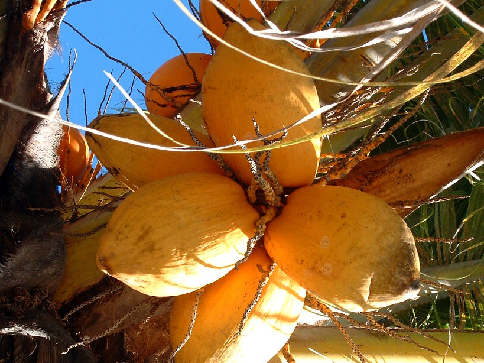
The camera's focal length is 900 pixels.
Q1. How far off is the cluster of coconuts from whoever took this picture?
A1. 4.0 feet.

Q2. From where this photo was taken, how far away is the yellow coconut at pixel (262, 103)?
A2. 4.0 feet.

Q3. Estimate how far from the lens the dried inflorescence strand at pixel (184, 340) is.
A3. 4.1 feet.

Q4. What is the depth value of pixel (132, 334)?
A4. 4.8 feet.

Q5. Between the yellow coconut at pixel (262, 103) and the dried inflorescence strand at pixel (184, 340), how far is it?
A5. 1.1 feet.

